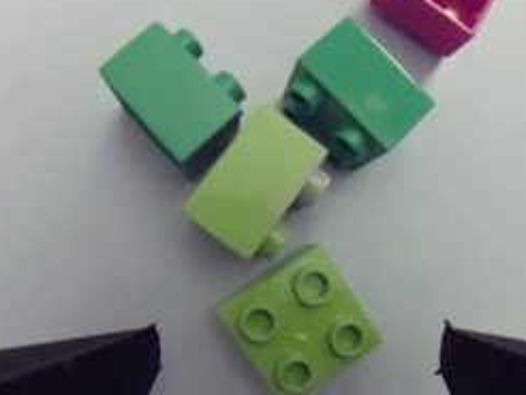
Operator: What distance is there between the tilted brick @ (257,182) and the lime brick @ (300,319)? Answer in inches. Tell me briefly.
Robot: The straight-line distance between the tilted brick @ (257,182) and the lime brick @ (300,319) is 1.4 in.
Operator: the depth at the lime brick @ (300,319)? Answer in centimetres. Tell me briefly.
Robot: Measured from the camera, the lime brick @ (300,319) is 12.0 cm away.
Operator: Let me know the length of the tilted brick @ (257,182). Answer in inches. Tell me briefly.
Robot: Physically, the tilted brick @ (257,182) is about 1.2 in in length.
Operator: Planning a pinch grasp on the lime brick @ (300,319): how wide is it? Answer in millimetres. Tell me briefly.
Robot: The span of the lime brick @ (300,319) from edge to edge is 31 mm.
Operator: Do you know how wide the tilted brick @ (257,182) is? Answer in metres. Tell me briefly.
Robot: The width of the tilted brick @ (257,182) is 0.019 m.
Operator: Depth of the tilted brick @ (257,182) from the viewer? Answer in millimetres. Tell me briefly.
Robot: The camera sees the tilted brick @ (257,182) at a depth of 108 mm.
